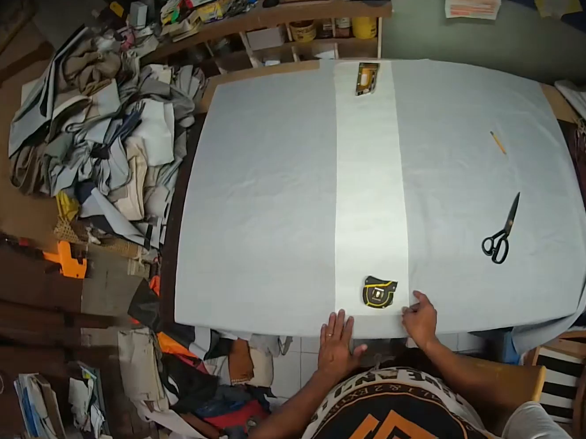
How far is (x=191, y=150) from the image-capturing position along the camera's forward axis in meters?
0.976

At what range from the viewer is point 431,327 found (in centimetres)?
50.7

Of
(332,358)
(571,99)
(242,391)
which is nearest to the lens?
(332,358)

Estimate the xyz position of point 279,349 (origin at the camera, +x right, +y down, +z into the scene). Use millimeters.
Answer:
(-104, 725, 1411)

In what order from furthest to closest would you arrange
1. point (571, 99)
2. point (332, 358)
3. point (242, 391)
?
point (242, 391) > point (571, 99) > point (332, 358)

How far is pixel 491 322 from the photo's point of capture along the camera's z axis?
0.565 metres

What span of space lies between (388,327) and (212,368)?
955 millimetres

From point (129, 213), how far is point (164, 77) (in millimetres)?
506

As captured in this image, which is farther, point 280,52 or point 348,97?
point 280,52

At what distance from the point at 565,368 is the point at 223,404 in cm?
154.4

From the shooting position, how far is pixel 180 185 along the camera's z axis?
3.063 ft

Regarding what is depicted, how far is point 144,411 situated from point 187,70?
1.604 meters

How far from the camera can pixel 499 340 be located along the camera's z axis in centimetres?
80.1

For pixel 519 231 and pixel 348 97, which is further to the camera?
pixel 348 97

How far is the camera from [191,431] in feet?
3.225

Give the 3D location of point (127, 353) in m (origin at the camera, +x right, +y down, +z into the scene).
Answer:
(-0.842, 0.605, 1.016)

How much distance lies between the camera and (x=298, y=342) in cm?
142.5

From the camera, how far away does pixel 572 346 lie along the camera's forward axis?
1.524ft

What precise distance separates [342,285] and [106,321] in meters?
1.134

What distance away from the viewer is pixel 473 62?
76.4 cm

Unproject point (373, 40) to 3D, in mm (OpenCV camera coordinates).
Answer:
(271, -707, 861)

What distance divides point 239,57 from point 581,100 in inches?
62.59

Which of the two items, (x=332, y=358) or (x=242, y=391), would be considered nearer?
(x=332, y=358)
